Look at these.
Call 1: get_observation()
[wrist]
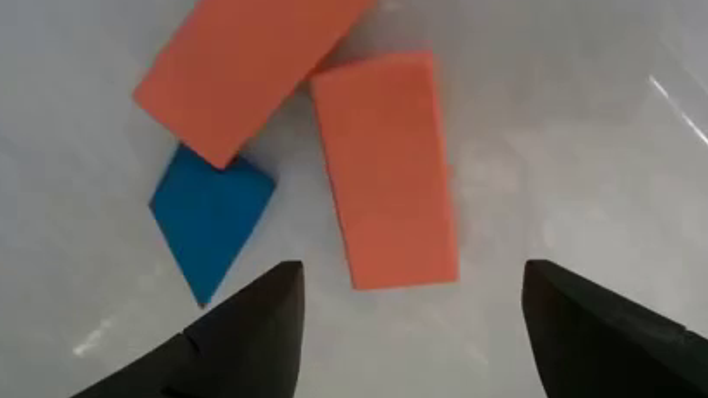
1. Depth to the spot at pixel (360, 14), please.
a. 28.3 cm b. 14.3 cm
b.
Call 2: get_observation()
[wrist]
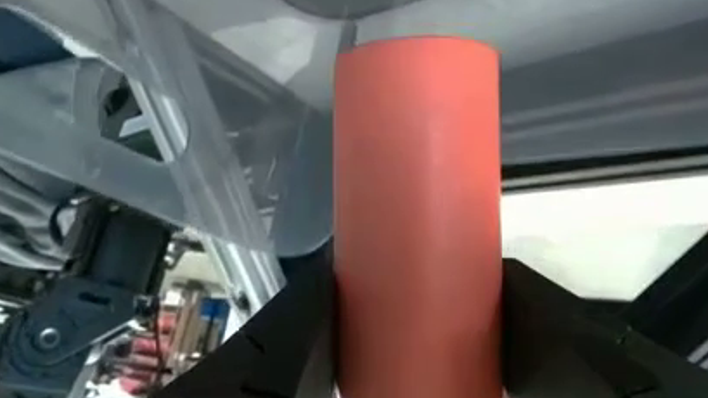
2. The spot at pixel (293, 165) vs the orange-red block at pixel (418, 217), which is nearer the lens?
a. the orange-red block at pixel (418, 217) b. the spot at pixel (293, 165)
a.
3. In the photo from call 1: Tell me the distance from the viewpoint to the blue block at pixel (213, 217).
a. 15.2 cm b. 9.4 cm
a.
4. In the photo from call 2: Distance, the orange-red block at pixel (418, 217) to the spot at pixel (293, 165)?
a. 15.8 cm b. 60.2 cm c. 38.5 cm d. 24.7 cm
a.
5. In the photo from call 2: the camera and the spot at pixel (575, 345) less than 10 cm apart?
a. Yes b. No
a.
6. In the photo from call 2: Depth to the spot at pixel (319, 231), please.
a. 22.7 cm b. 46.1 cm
a.
